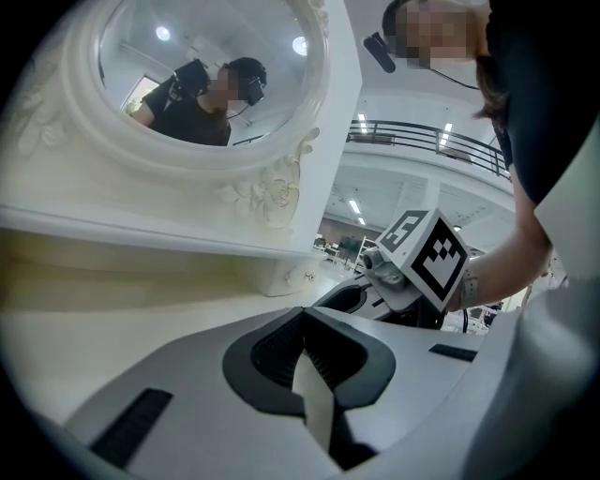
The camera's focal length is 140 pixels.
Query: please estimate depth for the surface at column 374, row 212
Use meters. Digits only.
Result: 3.834
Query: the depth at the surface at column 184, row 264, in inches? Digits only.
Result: 7.4
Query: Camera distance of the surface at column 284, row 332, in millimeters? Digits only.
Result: 78
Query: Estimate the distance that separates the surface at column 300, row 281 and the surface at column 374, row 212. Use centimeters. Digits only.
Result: 423.5
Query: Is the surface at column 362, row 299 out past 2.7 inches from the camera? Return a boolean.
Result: true
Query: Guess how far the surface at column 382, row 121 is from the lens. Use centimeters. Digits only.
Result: 228.7
